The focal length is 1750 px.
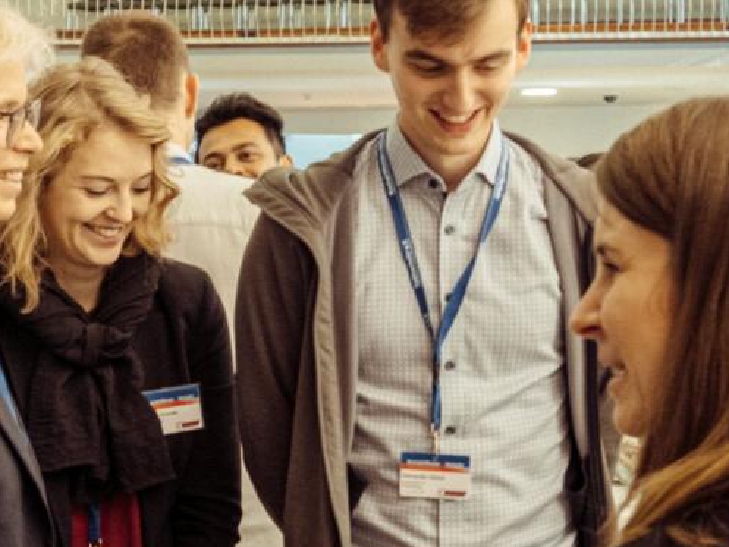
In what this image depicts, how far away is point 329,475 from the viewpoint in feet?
8.08

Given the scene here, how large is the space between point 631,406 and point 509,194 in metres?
1.27

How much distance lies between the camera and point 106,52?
3.71 metres

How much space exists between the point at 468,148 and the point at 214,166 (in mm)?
3104

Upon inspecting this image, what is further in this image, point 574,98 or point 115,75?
point 574,98

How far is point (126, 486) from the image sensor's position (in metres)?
2.70

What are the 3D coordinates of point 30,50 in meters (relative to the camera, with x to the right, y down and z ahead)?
(-0.44, -0.29, 2.36)

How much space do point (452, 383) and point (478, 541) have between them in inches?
9.0

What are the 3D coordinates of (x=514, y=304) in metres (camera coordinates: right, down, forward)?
(0.21, 0.04, 2.48)

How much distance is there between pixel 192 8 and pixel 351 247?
11532mm

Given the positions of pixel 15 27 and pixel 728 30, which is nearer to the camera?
pixel 15 27

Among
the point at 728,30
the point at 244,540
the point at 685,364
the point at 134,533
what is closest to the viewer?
the point at 685,364

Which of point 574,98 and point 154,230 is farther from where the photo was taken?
point 574,98

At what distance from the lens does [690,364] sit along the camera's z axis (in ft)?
4.03

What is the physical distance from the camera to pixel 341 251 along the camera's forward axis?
253 cm

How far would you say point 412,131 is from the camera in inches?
100

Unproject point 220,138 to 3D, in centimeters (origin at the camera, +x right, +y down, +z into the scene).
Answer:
(-44, -41, 545)

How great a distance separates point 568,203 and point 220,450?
739 mm

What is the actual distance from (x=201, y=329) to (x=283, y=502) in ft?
1.30

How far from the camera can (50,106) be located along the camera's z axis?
8.96ft

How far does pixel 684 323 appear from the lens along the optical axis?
123 cm

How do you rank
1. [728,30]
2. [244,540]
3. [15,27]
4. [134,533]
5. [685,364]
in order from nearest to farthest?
[685,364], [15,27], [134,533], [244,540], [728,30]

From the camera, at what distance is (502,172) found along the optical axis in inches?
100
